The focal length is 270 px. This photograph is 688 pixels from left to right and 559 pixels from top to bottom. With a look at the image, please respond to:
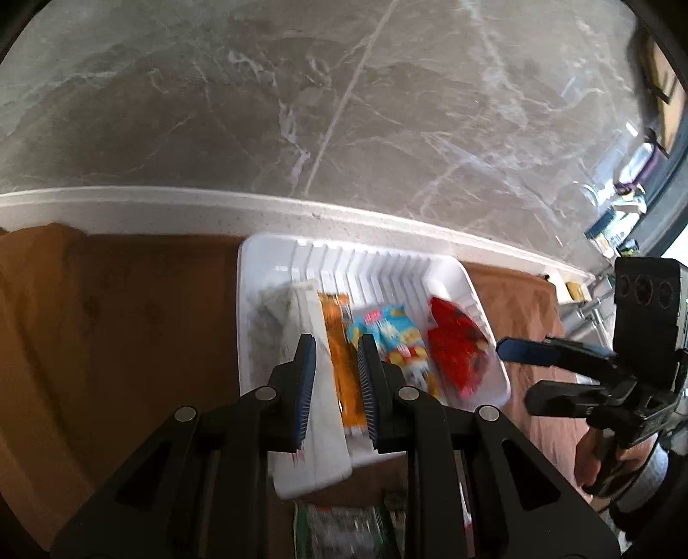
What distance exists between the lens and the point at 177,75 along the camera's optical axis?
0.13 m

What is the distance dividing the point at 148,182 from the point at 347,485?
33.4 cm

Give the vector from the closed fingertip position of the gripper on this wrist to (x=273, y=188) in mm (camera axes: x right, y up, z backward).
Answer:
(-59, 117, -100)

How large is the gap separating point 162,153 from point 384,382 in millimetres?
239

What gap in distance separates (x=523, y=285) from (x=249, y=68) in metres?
0.63

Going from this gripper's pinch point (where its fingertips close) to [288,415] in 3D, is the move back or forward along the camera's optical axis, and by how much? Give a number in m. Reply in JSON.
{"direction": "back", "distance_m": 0.060}

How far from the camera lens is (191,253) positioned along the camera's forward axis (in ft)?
0.88

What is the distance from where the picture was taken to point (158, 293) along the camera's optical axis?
23.5cm

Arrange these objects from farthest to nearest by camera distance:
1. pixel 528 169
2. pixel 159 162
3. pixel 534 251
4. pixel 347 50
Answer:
pixel 534 251, pixel 528 169, pixel 159 162, pixel 347 50

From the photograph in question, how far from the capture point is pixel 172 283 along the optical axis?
248mm

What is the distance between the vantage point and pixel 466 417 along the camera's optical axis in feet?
0.23

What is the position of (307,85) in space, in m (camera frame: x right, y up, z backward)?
(-0.021, 0.135, -0.151)

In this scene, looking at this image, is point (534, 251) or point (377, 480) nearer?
point (377, 480)

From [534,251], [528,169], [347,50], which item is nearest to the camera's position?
[347,50]

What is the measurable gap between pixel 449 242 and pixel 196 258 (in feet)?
1.13

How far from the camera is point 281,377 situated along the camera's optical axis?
0.09 metres

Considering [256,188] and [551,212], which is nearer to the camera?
[256,188]

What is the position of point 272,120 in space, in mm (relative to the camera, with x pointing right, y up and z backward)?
(-49, 118, -170)

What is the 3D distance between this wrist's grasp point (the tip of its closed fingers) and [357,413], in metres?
0.12

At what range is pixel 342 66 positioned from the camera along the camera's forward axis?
141mm

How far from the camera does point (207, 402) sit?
194mm

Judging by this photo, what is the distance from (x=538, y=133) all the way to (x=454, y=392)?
1.104ft

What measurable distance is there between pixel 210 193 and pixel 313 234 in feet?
0.41

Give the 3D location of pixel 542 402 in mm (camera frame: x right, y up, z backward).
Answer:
(177, -108, -160)

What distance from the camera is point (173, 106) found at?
5.78 inches

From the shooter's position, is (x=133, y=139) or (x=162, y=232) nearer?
(x=133, y=139)

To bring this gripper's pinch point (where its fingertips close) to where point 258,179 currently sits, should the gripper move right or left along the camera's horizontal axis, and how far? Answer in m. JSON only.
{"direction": "left", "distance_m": 0.070}
